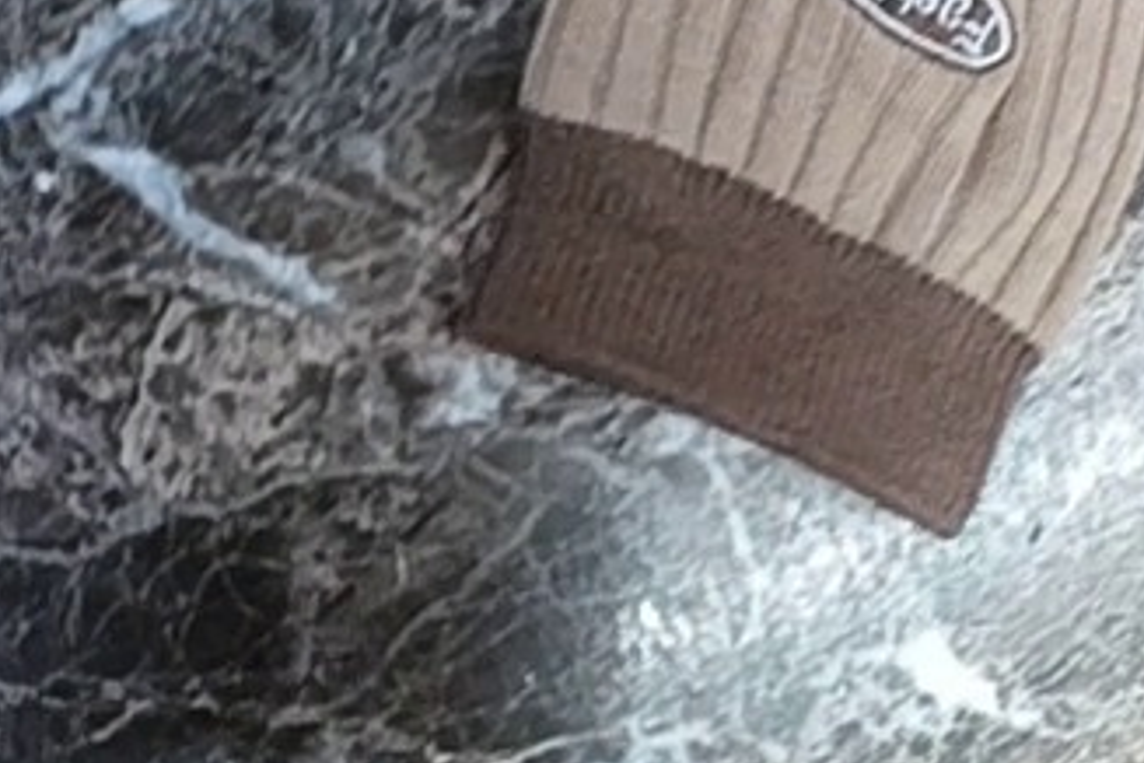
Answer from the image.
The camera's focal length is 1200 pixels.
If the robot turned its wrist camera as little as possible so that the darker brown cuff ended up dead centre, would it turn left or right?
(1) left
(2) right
2
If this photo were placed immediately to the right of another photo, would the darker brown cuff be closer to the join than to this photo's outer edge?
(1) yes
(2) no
2
